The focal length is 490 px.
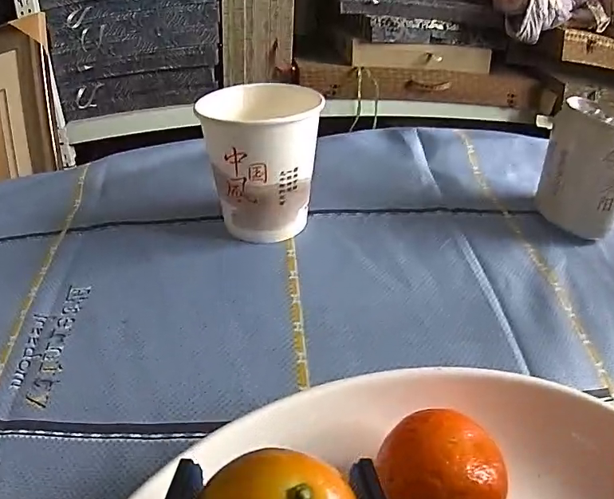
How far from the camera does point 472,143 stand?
40.9 cm

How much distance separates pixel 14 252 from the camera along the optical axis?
11.81 inches

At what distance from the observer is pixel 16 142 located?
93.9 centimetres

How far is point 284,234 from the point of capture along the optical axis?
0.302 m

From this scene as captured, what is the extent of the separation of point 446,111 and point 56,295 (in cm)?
109.2

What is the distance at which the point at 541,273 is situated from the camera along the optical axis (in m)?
0.284

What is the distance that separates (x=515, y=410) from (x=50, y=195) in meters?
0.356

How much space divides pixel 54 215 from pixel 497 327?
310 millimetres

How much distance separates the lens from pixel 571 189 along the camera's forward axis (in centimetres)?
30.4

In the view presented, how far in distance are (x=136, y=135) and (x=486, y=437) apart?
1.158 m

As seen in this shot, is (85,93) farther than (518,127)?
No

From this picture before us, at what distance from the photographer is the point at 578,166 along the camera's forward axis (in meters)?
0.295

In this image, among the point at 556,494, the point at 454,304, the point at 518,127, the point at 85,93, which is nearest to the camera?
the point at 556,494

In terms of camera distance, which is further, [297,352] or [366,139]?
[366,139]

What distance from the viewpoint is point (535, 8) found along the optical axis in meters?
0.932

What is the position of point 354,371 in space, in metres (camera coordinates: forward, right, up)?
(0.220, 0.022, -0.055)

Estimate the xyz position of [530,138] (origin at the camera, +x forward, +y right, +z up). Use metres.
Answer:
(0.427, 0.211, 0.114)

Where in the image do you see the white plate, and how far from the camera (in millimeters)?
(537,402), 164 millimeters
